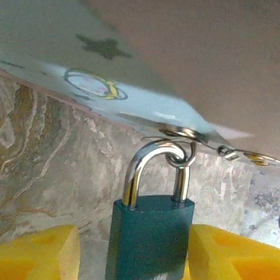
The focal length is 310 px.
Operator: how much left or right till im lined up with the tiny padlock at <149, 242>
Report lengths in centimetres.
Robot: right by 0.5 cm
